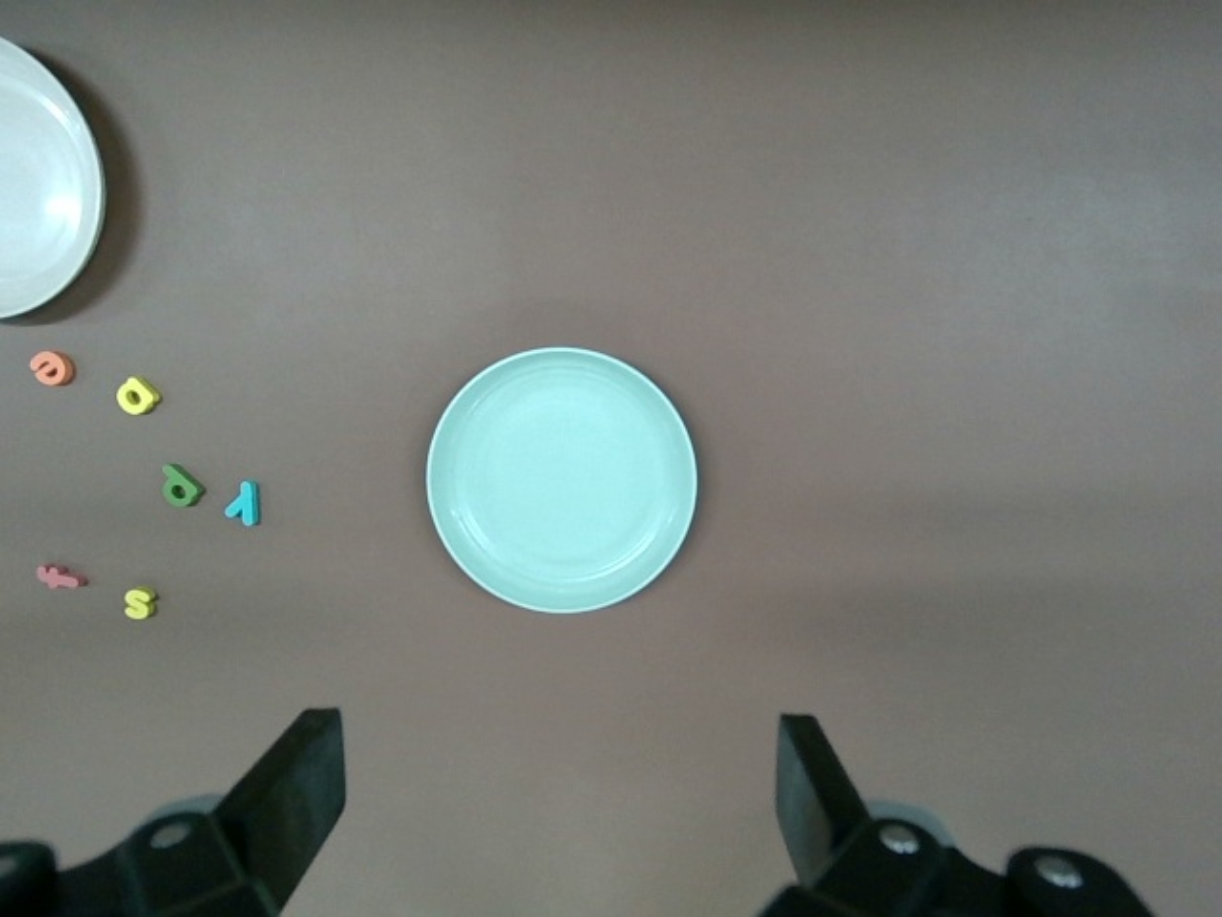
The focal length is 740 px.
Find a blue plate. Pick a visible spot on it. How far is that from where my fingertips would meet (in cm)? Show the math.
Where the fingertips would meet: at (567, 730), depth ≈ 16.4 cm
Blue plate: at (562, 459), depth ≈ 55.8 cm
Forward = object depth - fingertip depth = 55.8 - 16.4 = 39.4 cm
Right of the fingertips ≈ -3.0 cm
Down from the fingertips ≈ -6.1 cm
Distance = sqrt(forward^2 + right^2 + down^2) = sqrt(39.4^2 + (-3.0)^2 + (-6.1)^2) = 40.0 cm
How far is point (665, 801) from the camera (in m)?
0.607
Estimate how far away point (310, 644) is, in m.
0.596
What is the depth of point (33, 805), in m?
0.628
